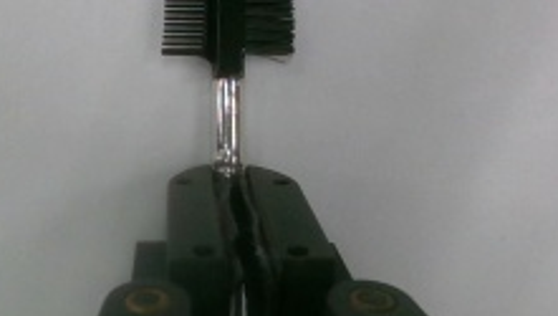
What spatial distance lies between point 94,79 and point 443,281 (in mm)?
82

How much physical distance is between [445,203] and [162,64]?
6.4cm

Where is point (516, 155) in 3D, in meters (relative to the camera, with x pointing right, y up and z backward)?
(0.048, 0.000, -0.124)

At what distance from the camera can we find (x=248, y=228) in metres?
0.087

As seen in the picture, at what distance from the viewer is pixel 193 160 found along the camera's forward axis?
0.104 metres

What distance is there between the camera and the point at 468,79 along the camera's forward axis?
0.120 metres

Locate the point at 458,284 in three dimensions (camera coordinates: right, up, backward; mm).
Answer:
(36, -26, -121)

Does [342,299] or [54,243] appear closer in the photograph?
[342,299]

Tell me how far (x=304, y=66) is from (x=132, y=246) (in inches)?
1.90

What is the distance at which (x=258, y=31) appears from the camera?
106 millimetres

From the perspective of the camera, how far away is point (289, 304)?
2.91 inches

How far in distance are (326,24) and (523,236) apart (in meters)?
0.061

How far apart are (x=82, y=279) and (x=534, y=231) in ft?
0.308

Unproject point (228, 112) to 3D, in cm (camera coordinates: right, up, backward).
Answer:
(-1.0, 0.9, -10.4)

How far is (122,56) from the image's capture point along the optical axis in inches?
3.97

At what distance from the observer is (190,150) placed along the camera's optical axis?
4.11 inches

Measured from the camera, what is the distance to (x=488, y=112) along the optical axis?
12.1 centimetres

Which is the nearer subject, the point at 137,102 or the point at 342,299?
the point at 342,299

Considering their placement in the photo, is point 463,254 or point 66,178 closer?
point 66,178

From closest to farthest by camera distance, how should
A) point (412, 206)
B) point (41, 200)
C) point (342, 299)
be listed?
1. point (342, 299)
2. point (41, 200)
3. point (412, 206)

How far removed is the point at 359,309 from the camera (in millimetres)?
71

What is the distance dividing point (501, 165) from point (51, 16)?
0.311 feet

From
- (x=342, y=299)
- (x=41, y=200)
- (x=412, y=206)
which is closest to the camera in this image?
(x=342, y=299)
